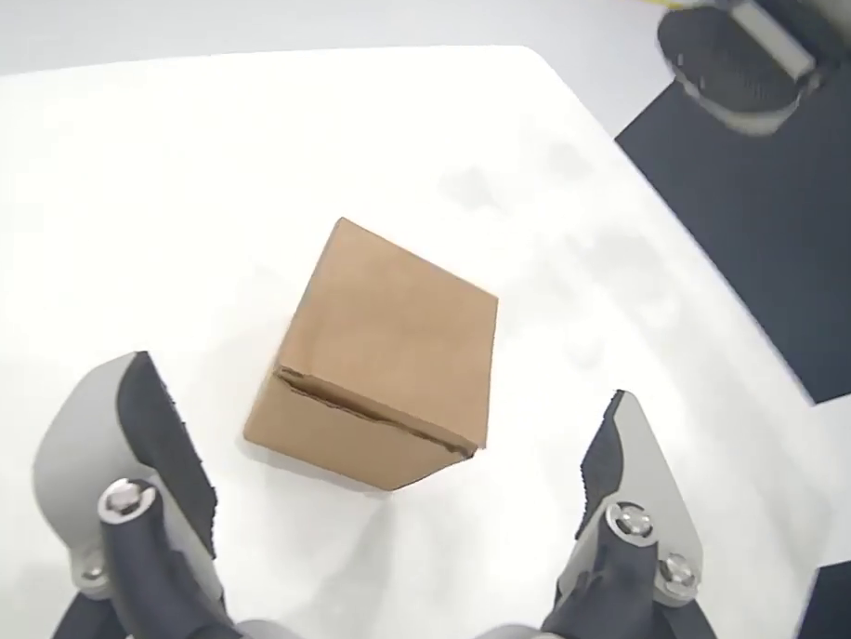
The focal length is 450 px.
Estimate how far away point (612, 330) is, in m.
0.366
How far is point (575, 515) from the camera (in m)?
0.282
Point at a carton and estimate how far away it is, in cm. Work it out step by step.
Pixel: (383, 359)
Opposite edges: (289, 326), (487, 416)
Size in pixels = sqrt((487 - 289)^2 + (416 - 326)^2) = 217 px
Physical size: about 8.0 cm
Depth = focal length * physical size / size in pixels = 450 * 8.0 / 217 = 16.6 cm
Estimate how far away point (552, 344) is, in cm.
33.2
